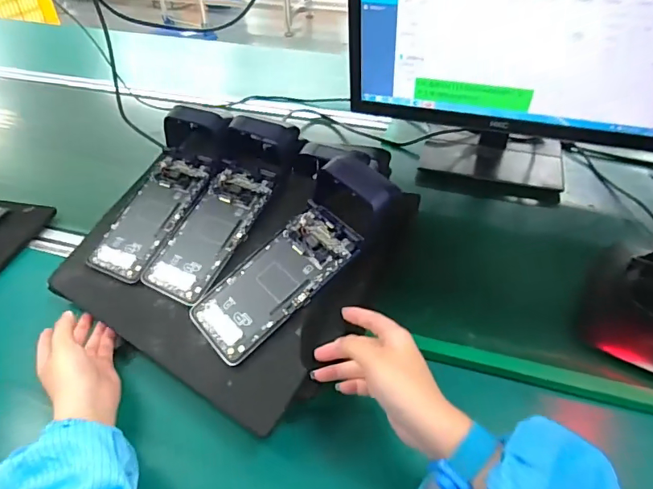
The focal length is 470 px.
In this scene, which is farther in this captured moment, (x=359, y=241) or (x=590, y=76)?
(x=590, y=76)

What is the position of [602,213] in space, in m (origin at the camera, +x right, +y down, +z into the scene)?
(0.389, -0.044, 0.659)

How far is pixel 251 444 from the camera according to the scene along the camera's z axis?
43.2cm

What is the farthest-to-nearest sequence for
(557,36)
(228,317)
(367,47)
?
1. (367,47)
2. (557,36)
3. (228,317)

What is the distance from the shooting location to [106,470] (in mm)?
341

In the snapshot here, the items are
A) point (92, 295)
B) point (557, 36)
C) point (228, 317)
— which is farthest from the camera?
point (557, 36)

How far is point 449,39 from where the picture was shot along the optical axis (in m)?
0.61

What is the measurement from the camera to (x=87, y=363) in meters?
0.42

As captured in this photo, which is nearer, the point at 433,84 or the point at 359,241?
the point at 359,241

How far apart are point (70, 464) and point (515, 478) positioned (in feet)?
1.02

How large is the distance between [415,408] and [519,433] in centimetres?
7.0

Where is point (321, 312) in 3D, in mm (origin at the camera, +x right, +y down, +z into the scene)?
(-5, 64, 437)

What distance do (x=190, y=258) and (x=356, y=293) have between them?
0.18m

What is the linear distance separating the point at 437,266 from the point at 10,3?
231.7cm

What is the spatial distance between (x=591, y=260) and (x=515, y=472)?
36.8 cm

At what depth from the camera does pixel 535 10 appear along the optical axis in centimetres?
55.9

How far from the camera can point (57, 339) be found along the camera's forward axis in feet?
1.40

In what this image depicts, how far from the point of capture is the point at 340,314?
0.44 meters

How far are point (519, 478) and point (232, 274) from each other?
11.82 inches

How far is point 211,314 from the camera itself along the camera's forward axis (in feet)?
1.47

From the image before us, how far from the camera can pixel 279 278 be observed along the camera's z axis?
0.45 m

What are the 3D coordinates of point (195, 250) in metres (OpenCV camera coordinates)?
(-0.138, 0.006, 0.494)

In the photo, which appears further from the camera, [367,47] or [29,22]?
[29,22]
